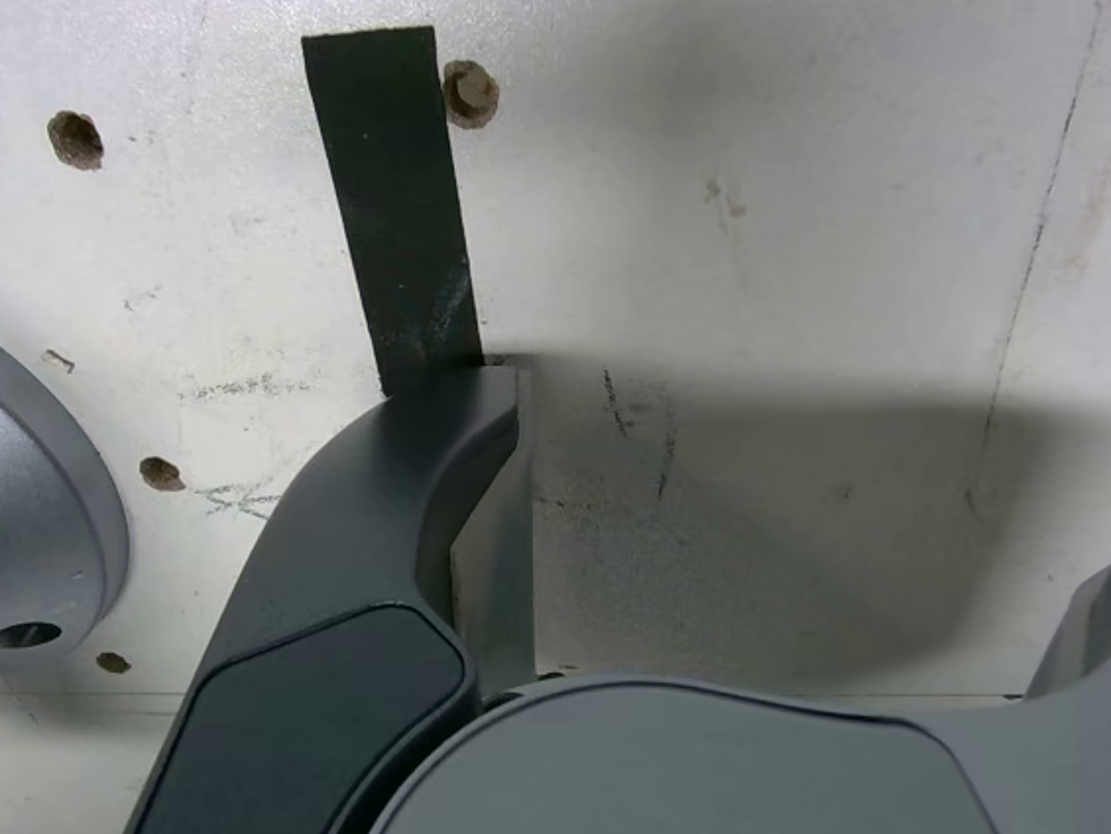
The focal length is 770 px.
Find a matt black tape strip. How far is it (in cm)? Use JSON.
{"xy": [398, 207], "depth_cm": 11.9}
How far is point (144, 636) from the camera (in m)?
0.18
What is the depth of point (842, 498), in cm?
14.7
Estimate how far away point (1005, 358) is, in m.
0.13
